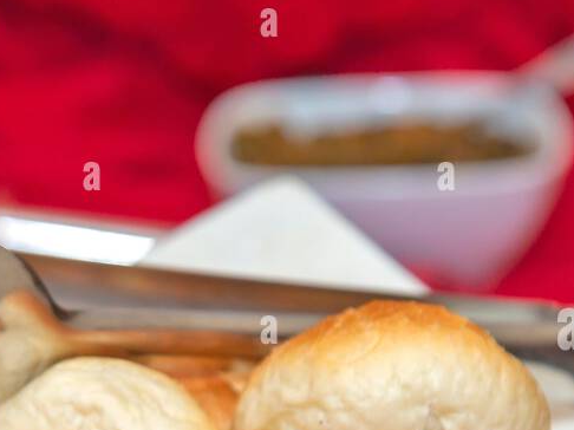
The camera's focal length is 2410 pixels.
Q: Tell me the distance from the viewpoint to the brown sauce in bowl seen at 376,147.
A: About 812 mm.
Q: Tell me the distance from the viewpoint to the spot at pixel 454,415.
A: About 523 mm.
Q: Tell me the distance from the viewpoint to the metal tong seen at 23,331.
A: About 550 mm.
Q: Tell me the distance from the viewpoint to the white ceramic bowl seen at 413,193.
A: About 757 mm.
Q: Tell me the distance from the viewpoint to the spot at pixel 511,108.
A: About 809 mm.
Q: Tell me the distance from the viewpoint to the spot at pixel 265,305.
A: About 577 mm.
